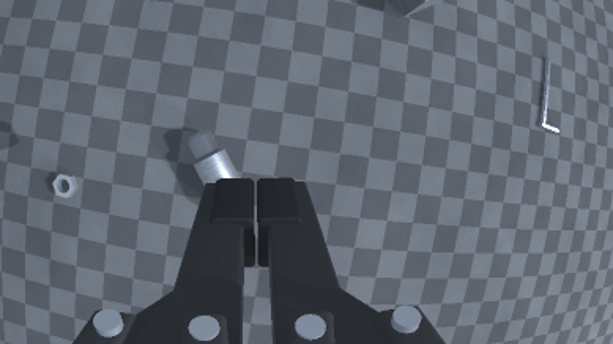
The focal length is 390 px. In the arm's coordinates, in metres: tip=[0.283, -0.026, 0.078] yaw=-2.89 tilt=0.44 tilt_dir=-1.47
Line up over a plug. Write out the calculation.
Plug: pixel (210, 158)
Spot straight below the gripper: (240, 169)
Offset right in the picture ~ -0.016 m
Offset up in the picture ~ 0.007 m
Picture right, in the arm's axes = (cos(yaw), sin(yaw)) = (cos(-2.89), sin(-2.89)) = (-0.969, -0.249)
Picture up, in the arm's axes = (-sin(yaw), cos(yaw)) = (0.249, -0.969)
Move = offset right * picture right + offset up * picture up = -0.016 * (-0.969, -0.249) + 0.007 * (0.249, -0.969) = (0.017, -0.003) m
New position = tip + move = (0.283, -0.026) + (0.017, -0.003) = (0.300, -0.029) m
Distance to move = sqrt(0.017**2 + (-0.003)**2) = 0.017 m
Lined up to begin with (within 0.02 m)? 0.017 < 0.02, so yes
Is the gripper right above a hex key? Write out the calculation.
Hex key: pixel (546, 100)
Spot straight below the gripper: (240, 169)
Offset right in the picture ~ 0.228 m
Offset up in the picture ~ 0.042 m
Picture right, in the arm's axes = (cos(yaw), sin(yaw)) = (cos(-2.89), sin(-2.89)) = (-0.969, -0.249)
Picture up, in the arm's axes = (-sin(yaw), cos(yaw)) = (0.249, -0.969)
Move = offset right * picture right + offset up * picture up = 0.228 * (-0.969, -0.249) + 0.042 * (0.249, -0.969) = (-0.210, -0.097) m
New position = tip + move = (0.283, -0.026) + (-0.210, -0.097) = (0.073, -0.123) m
Distance to move = sqrt((-0.210)**2 + (-0.097)**2) = 0.231 m
Lined up (within 0.02 m)? 0.231 >= 0.02, so no
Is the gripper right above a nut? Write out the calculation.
Nut: pixel (59, 185)
Spot straight below the gripper: (240, 169)
Offset right in the picture ~ -0.109 m
Offset up in the picture ~ -0.009 m
Picture right, in the arm's axes = (cos(yaw), sin(yaw)) = (cos(-2.89), sin(-2.89)) = (-0.969, -0.249)
Picture up, in the arm's axes = (-sin(yaw), cos(yaw)) = (0.249, -0.969)
Move = offset right * picture right + offset up * picture up = -0.109 * (-0.969, -0.249) + (-0.009) * (0.249, -0.969) = (0.103, 0.036) m
New position = tip + move = (0.283, -0.026) + (0.103, 0.036) = (0.386, 0.010) m
Distance to move = sqrt(0.103**2 + 0.036**2) = 0.109 m
Lined up (within 0.02 m)? 0.109 >= 0.02, so no
